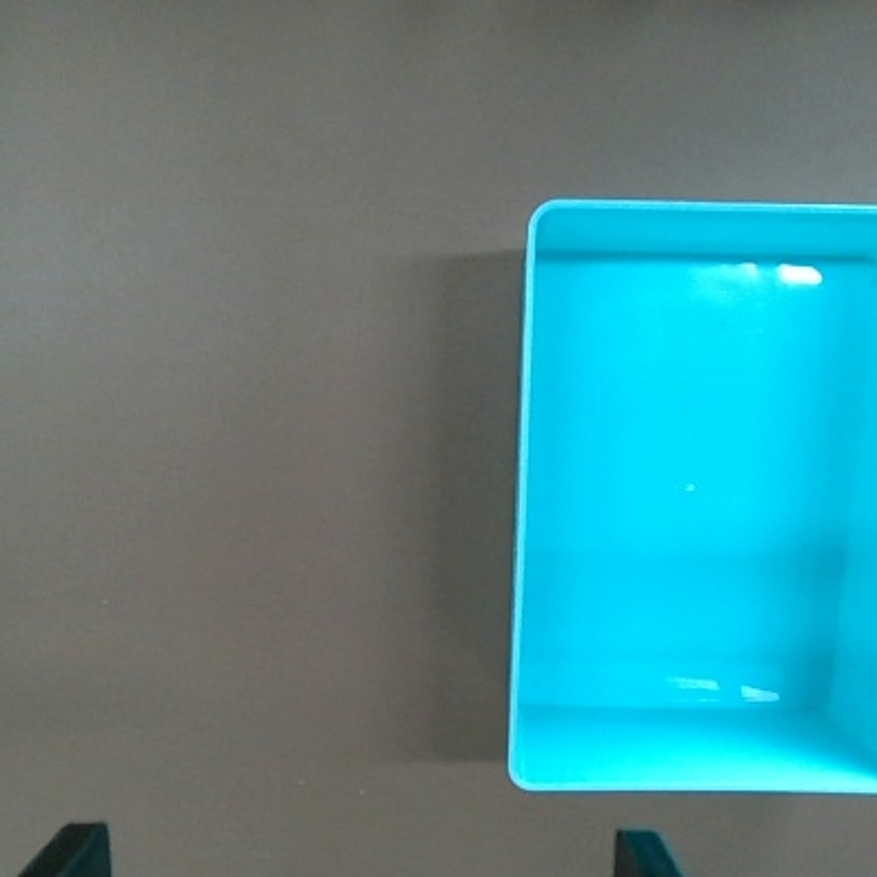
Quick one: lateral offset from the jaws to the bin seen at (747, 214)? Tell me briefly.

17.8 centimeters to the right, more or less.

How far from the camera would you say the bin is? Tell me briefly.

Estimated at 44.0 centimeters.

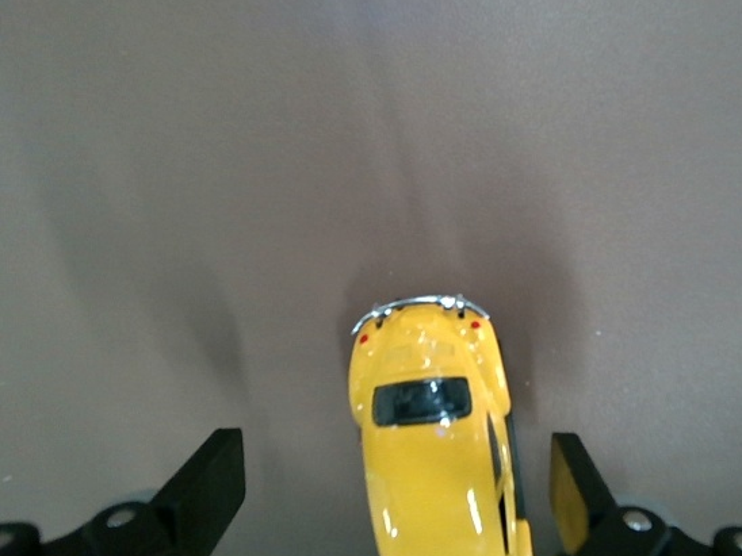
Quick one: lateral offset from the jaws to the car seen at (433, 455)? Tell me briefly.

1.0 centimeters to the right, more or less.

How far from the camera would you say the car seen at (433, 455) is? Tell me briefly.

Estimated at 13.6 centimeters.

